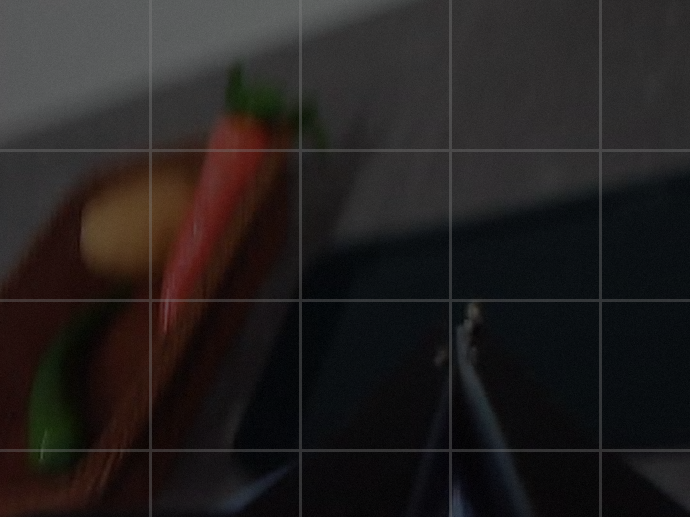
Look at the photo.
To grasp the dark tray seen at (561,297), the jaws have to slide right.
